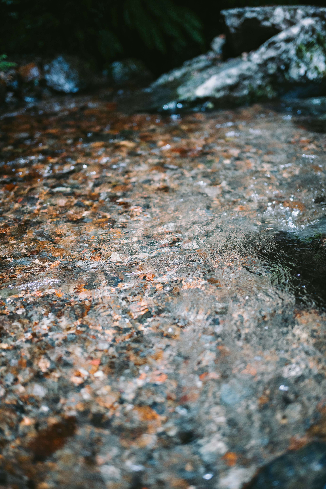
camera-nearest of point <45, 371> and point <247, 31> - Point <45, 371>
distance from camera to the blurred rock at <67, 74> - 1926mm
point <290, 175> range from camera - 1152mm
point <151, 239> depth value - 986mm
